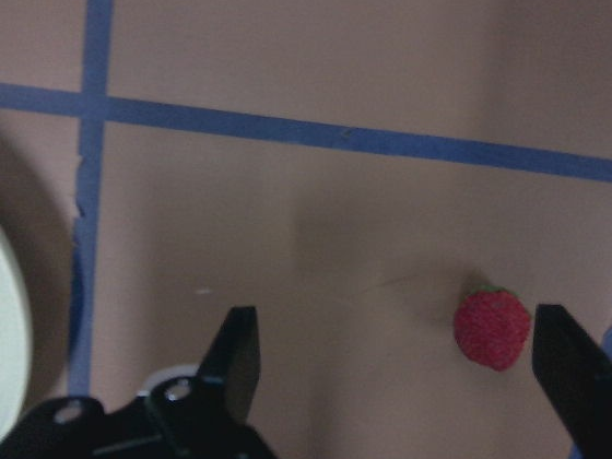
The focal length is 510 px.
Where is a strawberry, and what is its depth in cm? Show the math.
Location: (492, 320)
Opposite edges: (473, 361), (509, 290)
Apparent span = sqrt((509 - 473)^2 + (361 - 290)^2) = 80 px
True span: about 3.2 cm
Depth = focal length * true span / apparent span = 510 * 3.2 / 80 = 20.4 cm
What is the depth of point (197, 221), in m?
0.210
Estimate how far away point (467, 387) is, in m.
0.237
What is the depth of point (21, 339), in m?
0.193
